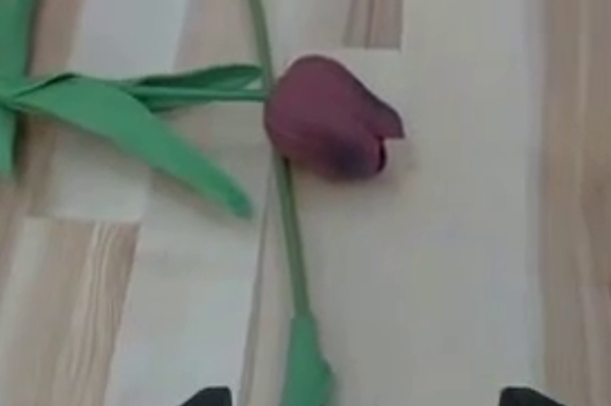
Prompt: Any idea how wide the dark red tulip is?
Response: Close to 45 mm.

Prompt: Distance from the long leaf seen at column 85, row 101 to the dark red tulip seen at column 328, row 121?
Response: Around 91 mm, point to point.

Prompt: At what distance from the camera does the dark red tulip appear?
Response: Close to 236 mm.

